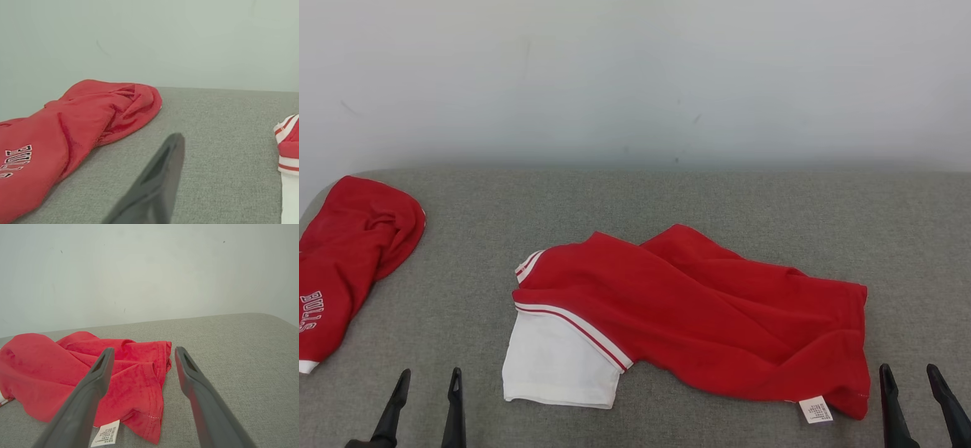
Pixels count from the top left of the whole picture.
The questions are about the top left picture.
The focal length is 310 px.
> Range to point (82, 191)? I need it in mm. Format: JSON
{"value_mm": 302}
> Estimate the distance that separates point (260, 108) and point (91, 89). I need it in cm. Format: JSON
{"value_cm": 27.0}
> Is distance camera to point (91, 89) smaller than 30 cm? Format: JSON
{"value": false}
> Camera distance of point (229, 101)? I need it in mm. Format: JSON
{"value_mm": 432}
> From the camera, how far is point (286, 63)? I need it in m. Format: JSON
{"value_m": 0.593}
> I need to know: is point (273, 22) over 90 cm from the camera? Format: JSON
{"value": false}
